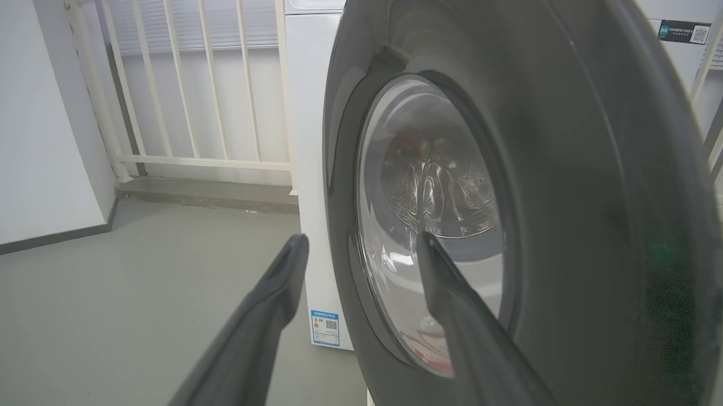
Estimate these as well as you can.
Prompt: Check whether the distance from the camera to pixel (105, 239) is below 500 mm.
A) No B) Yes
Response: A

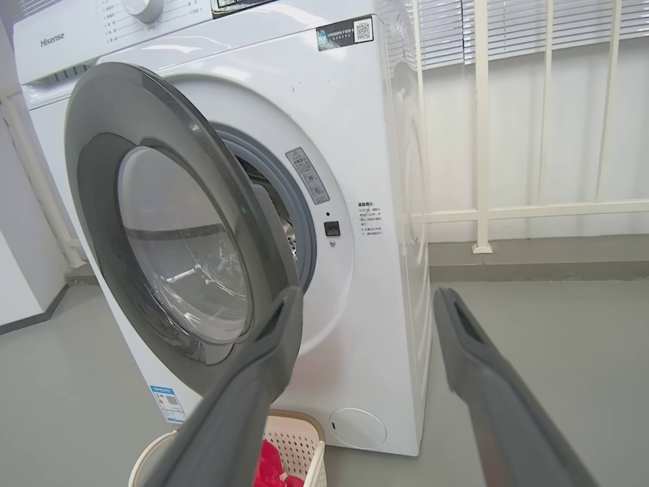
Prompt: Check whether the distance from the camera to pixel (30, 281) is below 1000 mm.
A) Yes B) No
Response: B

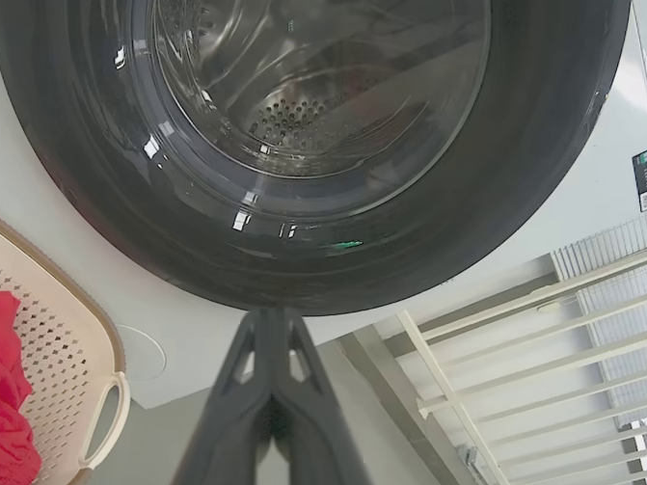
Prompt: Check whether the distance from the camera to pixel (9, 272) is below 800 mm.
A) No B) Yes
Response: B

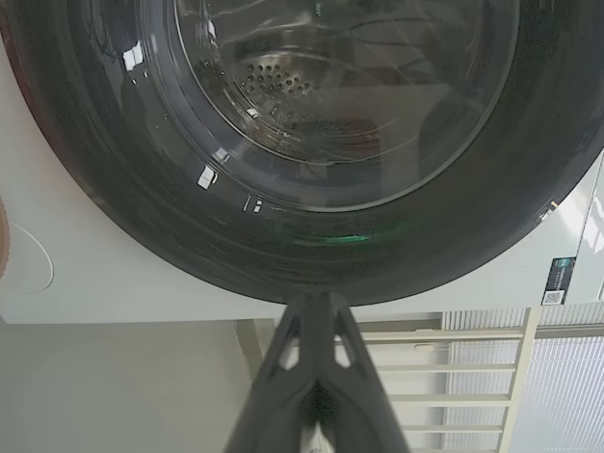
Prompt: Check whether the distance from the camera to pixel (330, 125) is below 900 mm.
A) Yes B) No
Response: A

